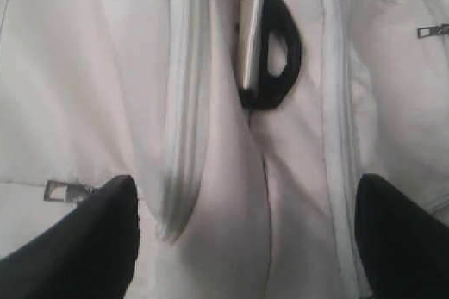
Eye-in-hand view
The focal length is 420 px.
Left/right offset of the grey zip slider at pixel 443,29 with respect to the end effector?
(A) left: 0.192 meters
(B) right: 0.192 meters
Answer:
B
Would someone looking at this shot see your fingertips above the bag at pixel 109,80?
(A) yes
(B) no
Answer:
B
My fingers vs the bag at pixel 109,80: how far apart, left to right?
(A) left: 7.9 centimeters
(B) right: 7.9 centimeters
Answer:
A
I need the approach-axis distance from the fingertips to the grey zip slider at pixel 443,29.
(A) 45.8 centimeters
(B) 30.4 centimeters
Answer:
B
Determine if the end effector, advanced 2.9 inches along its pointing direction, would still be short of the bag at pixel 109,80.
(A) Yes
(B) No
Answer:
A
